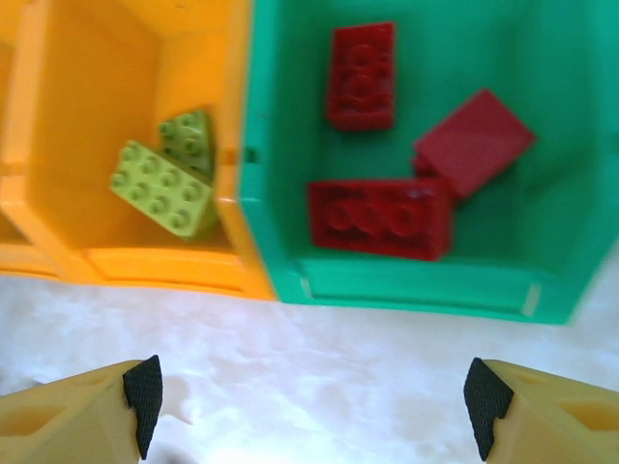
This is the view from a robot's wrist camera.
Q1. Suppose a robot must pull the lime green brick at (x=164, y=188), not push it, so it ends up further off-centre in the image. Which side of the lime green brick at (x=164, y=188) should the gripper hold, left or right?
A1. Left

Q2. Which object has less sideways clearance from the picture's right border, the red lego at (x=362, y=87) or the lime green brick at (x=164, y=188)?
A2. The red lego

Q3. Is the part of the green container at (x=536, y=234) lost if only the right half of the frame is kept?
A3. No

